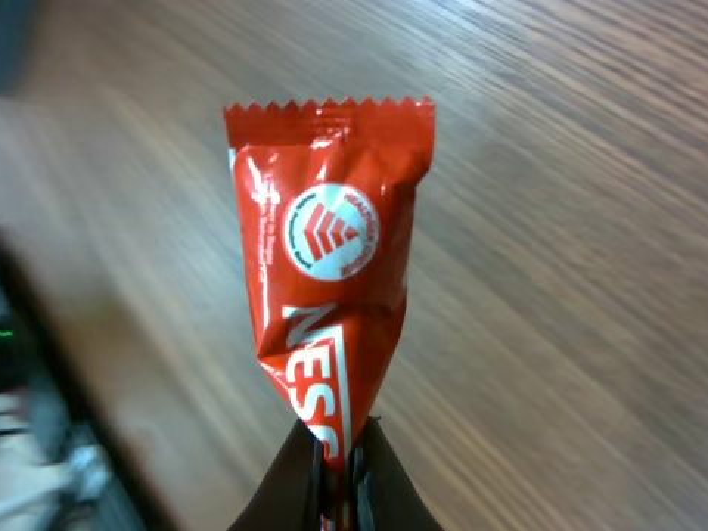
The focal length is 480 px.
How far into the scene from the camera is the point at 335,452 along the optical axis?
0.077m

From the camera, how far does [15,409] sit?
0.374 metres

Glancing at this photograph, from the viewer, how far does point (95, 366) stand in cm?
37.1

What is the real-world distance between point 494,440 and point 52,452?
0.352 metres

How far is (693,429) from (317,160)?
0.501 ft

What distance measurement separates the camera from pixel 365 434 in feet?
0.268

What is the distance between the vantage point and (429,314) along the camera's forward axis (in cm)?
20.1

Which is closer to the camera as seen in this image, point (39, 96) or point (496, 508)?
point (496, 508)

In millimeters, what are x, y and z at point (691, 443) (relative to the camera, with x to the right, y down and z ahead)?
(106, 56, 153)

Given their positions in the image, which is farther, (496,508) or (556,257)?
(496,508)

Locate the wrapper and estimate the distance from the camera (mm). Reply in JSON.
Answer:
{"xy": [337, 251], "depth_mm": 74}

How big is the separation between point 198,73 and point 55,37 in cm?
18.6

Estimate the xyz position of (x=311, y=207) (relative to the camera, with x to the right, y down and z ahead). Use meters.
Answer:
(-0.006, -0.009, 0.073)

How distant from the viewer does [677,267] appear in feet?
0.496

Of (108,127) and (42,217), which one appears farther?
(42,217)

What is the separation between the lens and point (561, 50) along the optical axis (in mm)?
165

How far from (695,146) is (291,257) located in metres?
0.138

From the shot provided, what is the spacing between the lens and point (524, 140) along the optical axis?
17.4 centimetres
